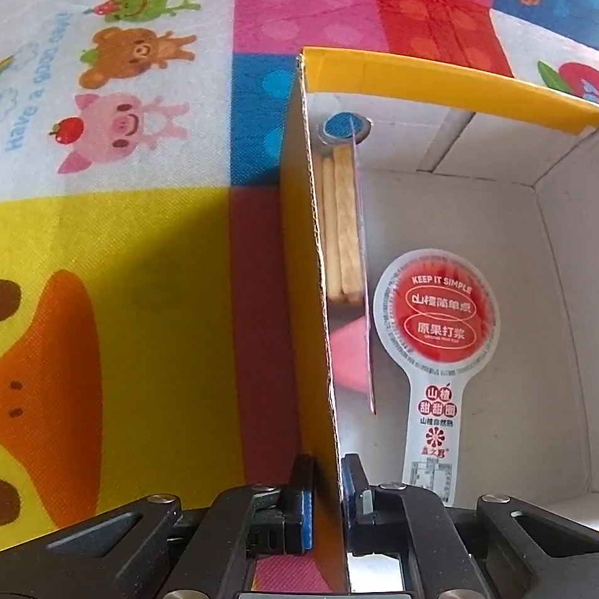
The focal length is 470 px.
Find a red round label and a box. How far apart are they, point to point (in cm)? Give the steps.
Red round label: at (441, 307), depth: about 20.1 cm
Box: at (580, 420), depth: about 20.7 cm
Offset across the image: about 9.3 cm
Depth offset = 20.7 - 20.1 = 0.6 cm
Total distance = sqrt(offset across the image^2 + depth offset^2) = sqrt(9.3^2 + 0.6^2) = 9.3 cm
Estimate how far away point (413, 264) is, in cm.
20.3
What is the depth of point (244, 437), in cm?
18.7
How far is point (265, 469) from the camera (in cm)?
18.6
